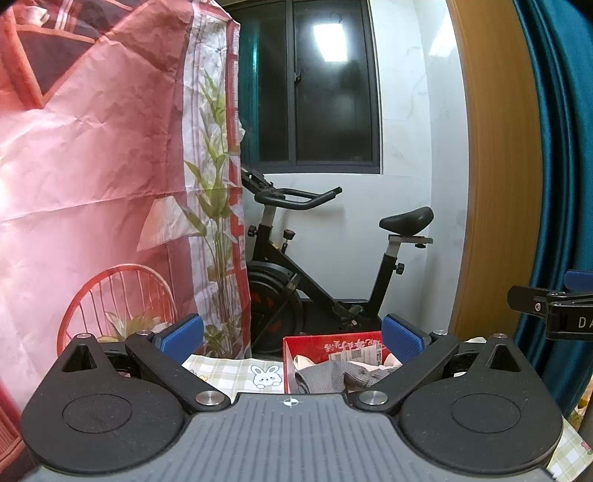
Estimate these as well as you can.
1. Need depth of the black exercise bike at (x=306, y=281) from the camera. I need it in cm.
About 129.3 cm.
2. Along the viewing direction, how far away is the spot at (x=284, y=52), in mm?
Roughly 1428 mm.
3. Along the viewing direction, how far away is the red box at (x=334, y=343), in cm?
The depth is 60.2 cm.
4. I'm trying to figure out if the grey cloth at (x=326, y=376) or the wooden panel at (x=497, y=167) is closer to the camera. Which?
It's the grey cloth.
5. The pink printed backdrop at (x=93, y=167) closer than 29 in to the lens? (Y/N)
Y
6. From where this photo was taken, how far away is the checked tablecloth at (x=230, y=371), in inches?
Close to 25.8 in.
